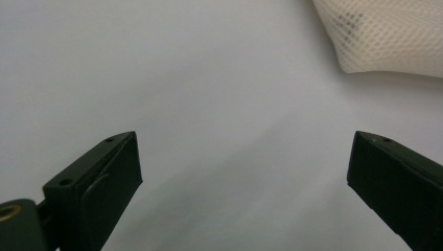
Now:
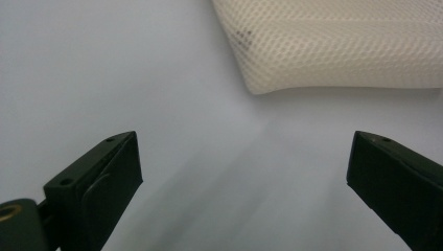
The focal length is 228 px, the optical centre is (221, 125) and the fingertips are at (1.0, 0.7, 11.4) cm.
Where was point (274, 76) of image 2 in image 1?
[372, 57]
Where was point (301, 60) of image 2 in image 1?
[402, 43]
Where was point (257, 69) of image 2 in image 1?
[356, 50]
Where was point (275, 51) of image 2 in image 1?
[377, 34]
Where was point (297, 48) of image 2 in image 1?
[400, 33]
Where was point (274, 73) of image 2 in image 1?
[373, 54]
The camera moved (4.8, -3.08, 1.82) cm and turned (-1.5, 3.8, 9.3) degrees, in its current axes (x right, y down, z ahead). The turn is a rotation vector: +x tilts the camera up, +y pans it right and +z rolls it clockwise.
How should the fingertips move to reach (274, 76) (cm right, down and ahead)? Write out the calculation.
In image 1: (372, 57)
Lens distortion: small
With the camera's turn undone = (372, 57) rotated by (1.5, -3.8, -9.3) degrees = (340, 32)
Disparity in x = 340 - 274 = 66 px
Pixels from centre = 340 - 221 = 119 px
Depth = (focal length * move right - pixels from centre * move ahead) / disparity = (228 * 4.8 - 119 * 1.82) / 66 = (1094.4 - 216.58) / 66 = 877.82 / 66 = 13.3 cm
Right of the camera = (x - centre x) * depth / focal length = (274 - 221) * 13.3 / 228 = 3.1 cm
Down from the camera = (y - centre y) * depth / focal length = (76 - 125) * 13.3 / 228 = -2.9 cm
From the fingertips = (right, down, depth) - fingertips = (3.1, -2.9, 13.3) - (1.0, 0.7, 11.4) = (2.1, -3.6, 1.9) cm
If I closed now, would that point be between the fingertips? no
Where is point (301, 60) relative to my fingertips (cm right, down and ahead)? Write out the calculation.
In image 1: (402, 43)
Lens distortion: small
With the camera's turn undone = (402, 43) rotated by (1.5, -3.8, -9.3) degrees = (365, 14)
Disparity in x = 365 - 301 = 64 px
Pixels from centre = 365 - 221 = 144 px
Depth = (focal length * move right - pixels from centre * move ahead) / disparity = (228 * 4.8 - 144 * 1.82) / 64 = (1094.4 - 262.08) / 64 = 832.32 / 64 = 13.0 cm
Right of the camera = (x - centre x) * depth / focal length = (301 - 221) * 13.0 / 228 = 4.6 cm
Down from the camera = (y - centre y) * depth / focal length = (60 - 125) * 13.0 / 228 = -3.7 cm
From the fingertips = (right, down, depth) - fingertips = (4.6, -3.7, 13.0) - (1.0, 0.7, 11.4) = (3.6, -4.4, 1.6) cm
If I closed now, would that point be between the fingertips? no
